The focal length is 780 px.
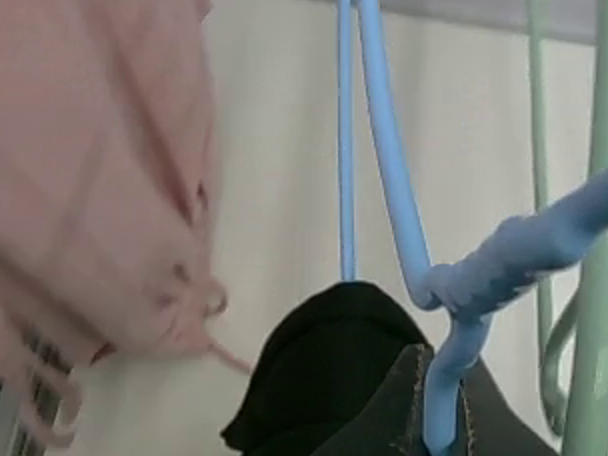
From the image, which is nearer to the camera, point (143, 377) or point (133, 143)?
point (133, 143)

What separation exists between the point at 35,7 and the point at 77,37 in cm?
2.6

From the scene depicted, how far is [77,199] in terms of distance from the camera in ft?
1.14

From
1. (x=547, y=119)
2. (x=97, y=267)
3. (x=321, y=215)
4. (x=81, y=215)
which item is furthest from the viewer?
(x=547, y=119)

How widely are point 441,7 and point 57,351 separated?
48.7 centimetres

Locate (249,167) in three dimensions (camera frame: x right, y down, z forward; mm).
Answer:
(-41, -48, 641)

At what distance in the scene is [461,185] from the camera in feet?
2.08

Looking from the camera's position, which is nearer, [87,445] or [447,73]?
[87,445]

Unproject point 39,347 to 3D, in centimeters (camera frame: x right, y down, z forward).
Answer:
(-13.1, 6.0, 41.7)

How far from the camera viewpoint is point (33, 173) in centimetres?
30.8

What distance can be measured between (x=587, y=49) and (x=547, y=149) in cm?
13.8

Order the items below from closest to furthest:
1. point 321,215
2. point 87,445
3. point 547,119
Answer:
1. point 87,445
2. point 321,215
3. point 547,119

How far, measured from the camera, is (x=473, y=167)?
2.107 feet

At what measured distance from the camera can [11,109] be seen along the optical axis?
0.29 metres

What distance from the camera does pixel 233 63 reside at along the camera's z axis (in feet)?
2.31

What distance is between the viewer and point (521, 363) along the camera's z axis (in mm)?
546

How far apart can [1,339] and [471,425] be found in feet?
1.01

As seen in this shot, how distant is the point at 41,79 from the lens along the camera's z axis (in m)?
0.30

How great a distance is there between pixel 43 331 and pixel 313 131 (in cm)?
32.8

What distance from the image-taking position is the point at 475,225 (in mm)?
612

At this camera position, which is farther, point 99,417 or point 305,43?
point 305,43

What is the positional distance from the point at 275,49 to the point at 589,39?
0.989 ft

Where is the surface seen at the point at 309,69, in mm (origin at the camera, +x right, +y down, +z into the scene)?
(6, -139, 700)
